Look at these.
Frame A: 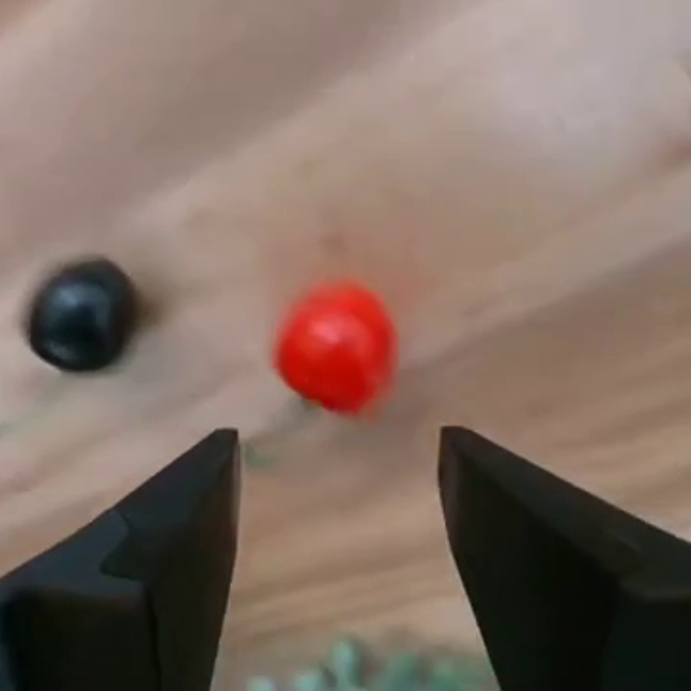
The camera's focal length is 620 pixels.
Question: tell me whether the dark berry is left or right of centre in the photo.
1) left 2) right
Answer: 1)

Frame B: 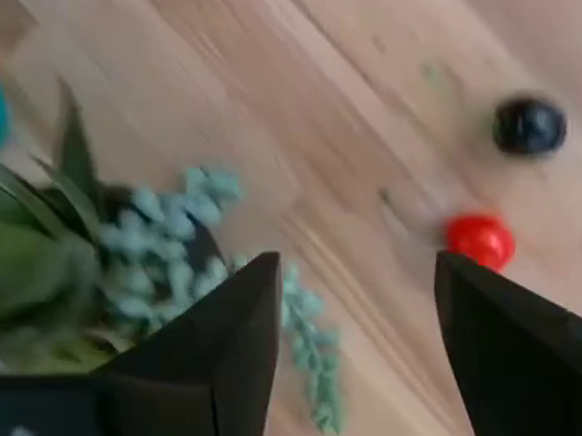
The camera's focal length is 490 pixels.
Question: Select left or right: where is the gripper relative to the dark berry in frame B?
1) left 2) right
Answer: 1)

